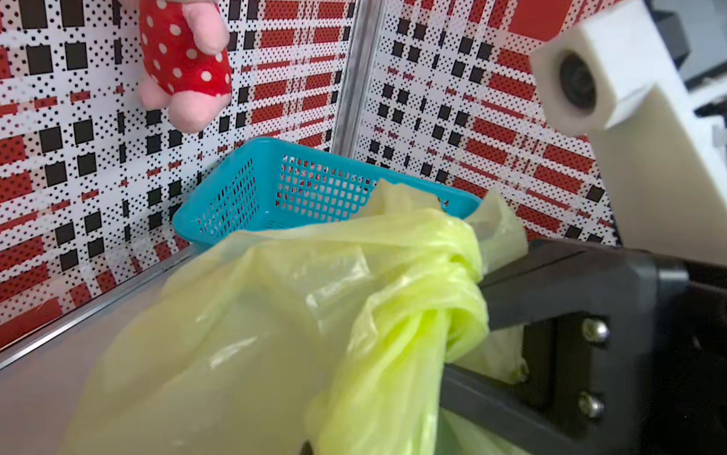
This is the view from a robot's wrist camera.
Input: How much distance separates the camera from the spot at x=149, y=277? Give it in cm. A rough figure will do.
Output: 50 centimeters
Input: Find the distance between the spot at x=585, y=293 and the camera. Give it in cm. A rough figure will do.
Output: 13 centimeters
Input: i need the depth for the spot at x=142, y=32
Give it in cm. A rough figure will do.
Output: 33 centimeters
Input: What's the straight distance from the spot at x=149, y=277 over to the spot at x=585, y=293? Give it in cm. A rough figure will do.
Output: 50 centimeters
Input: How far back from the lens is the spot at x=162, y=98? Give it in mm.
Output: 361 millimeters
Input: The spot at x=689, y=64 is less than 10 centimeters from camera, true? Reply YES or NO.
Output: NO
